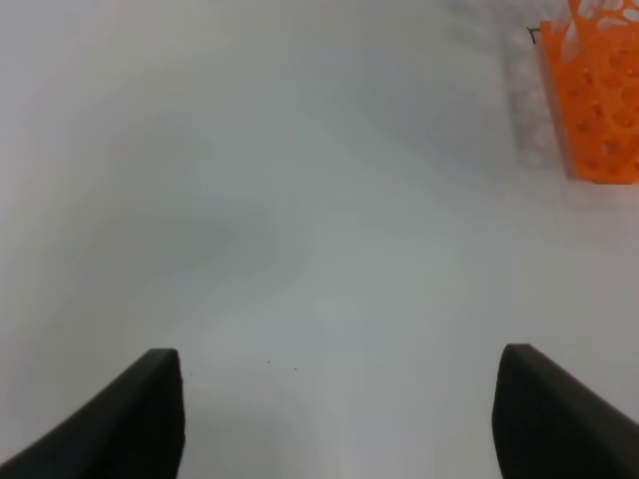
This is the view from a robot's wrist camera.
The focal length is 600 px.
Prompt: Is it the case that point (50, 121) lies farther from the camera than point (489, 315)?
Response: yes

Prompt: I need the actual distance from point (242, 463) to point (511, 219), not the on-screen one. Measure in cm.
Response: approx. 24.3 centimetres

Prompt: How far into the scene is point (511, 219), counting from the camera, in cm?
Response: approx. 42.7 centimetres

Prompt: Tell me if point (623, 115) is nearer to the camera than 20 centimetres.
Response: no

